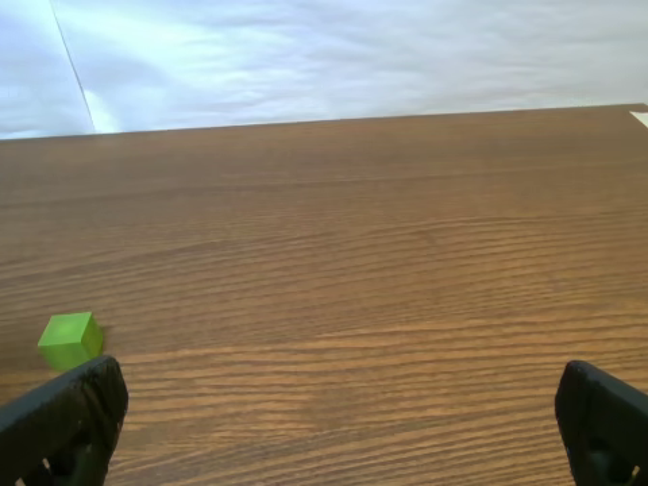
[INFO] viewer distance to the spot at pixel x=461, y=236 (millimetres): 400
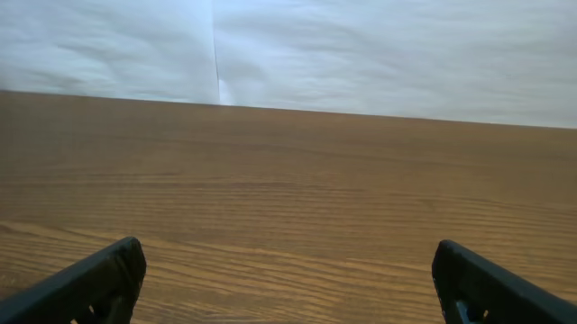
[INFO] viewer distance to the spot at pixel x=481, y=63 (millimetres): 534
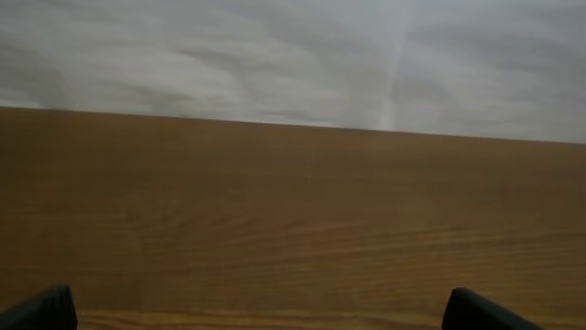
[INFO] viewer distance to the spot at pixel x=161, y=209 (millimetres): 403
